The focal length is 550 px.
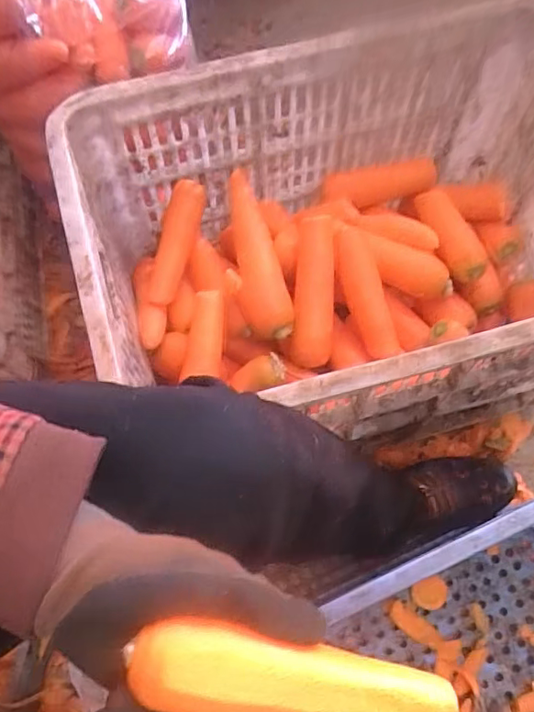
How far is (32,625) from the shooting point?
24.8 cm

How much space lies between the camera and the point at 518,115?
2.224 ft

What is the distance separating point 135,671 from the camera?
21.7cm

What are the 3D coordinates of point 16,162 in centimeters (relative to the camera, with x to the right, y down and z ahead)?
(-32.4, -24.0, 77.1)

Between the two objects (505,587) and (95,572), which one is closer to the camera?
(95,572)

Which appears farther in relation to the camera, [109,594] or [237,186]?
[237,186]

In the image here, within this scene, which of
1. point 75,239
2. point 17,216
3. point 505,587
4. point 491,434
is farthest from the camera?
point 17,216

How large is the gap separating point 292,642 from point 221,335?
0.458m

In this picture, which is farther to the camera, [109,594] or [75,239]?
[75,239]

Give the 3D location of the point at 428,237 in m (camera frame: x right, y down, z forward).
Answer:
(0.185, -0.128, 0.655)

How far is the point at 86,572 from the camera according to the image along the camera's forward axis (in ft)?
0.768

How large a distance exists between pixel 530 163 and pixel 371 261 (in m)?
0.219

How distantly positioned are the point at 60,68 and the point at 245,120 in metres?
0.188

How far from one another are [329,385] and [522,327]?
6.51 inches

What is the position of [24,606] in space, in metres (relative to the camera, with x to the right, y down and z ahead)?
(-0.116, 0.120, 0.247)

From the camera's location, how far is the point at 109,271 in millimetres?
563

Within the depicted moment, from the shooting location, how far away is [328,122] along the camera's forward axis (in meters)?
0.652

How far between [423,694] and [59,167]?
1.688 ft

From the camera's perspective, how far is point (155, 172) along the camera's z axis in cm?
65.3

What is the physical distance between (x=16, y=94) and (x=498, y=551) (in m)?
0.765

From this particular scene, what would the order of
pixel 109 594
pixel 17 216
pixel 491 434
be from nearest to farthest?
1. pixel 109 594
2. pixel 491 434
3. pixel 17 216

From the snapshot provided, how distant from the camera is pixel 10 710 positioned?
0.550m

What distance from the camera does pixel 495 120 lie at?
2.320 feet
